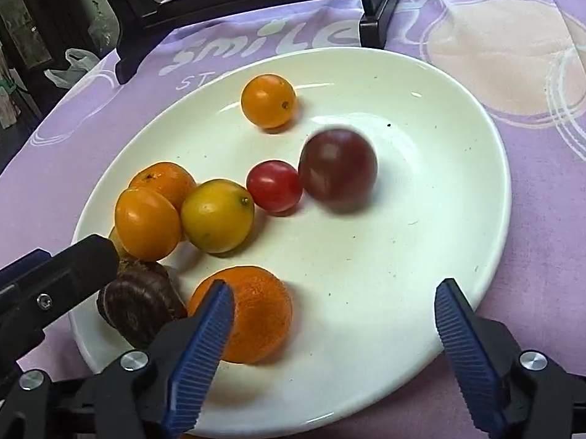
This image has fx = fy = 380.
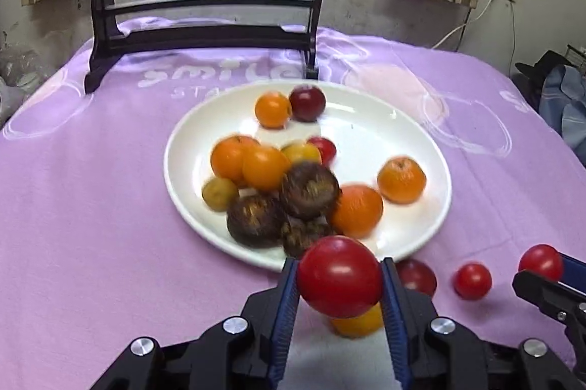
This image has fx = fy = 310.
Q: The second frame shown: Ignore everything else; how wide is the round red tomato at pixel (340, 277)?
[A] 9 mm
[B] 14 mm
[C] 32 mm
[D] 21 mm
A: C
